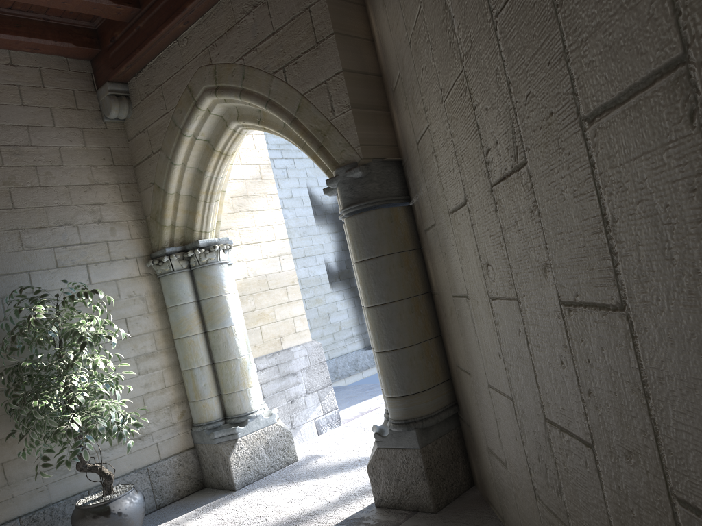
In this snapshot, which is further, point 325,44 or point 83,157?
point 83,157

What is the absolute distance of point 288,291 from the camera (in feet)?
17.3

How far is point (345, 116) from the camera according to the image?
2.98 metres

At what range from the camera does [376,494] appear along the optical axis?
322cm

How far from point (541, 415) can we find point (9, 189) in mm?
3507

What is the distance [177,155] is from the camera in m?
4.01

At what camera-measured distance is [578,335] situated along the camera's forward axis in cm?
133

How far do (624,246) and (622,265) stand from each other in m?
0.04

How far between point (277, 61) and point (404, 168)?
906 mm

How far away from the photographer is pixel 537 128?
1296 millimetres

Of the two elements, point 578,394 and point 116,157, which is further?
point 116,157

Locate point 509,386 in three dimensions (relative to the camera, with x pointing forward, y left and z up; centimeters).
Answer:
(203, -53, -32)

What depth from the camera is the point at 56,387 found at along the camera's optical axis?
3.23m

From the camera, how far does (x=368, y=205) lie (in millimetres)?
2977

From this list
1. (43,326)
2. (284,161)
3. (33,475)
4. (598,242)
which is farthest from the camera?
(284,161)

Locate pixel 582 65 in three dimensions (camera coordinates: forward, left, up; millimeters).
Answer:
(1040, -396, 387)

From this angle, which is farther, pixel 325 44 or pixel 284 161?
pixel 284 161

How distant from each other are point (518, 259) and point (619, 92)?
72 cm

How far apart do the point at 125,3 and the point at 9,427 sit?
8.64ft

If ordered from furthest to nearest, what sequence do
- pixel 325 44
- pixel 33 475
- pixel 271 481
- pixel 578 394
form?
1. pixel 271 481
2. pixel 33 475
3. pixel 325 44
4. pixel 578 394

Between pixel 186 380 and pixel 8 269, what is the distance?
1.35 meters

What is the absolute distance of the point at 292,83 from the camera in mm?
3189

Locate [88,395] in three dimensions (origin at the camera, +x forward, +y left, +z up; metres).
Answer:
(3.30, 1.42, -0.57)
